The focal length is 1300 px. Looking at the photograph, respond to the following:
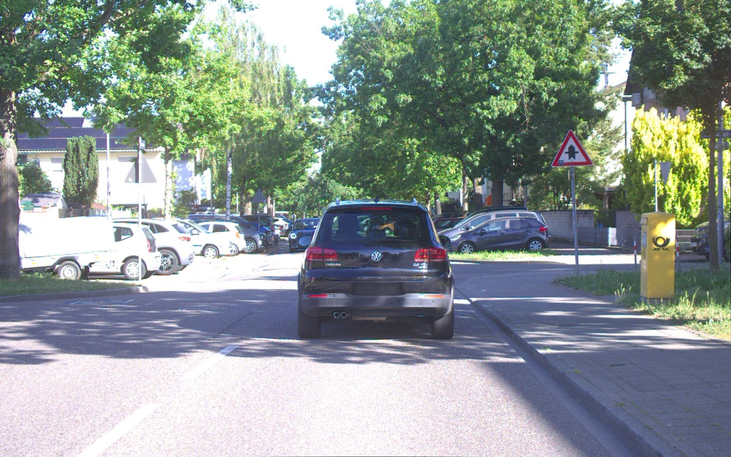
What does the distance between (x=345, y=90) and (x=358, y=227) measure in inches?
1776

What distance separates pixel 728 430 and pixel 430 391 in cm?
320

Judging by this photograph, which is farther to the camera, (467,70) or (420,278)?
(467,70)

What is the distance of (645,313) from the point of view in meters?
17.4

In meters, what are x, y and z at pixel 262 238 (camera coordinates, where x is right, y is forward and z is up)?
(-4.70, 61.23, -0.67)

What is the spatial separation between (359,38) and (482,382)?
159 feet

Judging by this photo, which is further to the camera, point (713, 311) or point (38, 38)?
point (38, 38)

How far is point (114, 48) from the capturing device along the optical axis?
1013 inches

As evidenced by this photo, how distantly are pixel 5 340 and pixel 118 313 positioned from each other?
12.0 feet

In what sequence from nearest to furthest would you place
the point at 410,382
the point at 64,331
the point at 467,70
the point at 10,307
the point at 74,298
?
the point at 410,382 → the point at 64,331 → the point at 10,307 → the point at 74,298 → the point at 467,70

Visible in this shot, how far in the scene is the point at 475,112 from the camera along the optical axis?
56.5 metres

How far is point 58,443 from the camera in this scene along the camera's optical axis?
8411 mm

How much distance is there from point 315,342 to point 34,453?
6.97m

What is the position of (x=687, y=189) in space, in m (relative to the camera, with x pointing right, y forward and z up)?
(10.29, 41.43, 1.07)

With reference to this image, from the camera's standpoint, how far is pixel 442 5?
57.3 m

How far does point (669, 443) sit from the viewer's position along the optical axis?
309 inches

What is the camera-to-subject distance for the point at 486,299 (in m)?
22.3

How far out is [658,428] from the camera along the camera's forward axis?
8352 mm

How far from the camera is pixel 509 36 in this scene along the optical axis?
51.2 m

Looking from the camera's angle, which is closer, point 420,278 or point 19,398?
point 19,398

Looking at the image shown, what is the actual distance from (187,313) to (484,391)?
9.25 m

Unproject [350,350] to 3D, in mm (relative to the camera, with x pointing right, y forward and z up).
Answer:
(-130, 13986, -1348)

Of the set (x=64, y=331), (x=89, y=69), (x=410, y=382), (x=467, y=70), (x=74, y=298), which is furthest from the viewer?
(x=467, y=70)
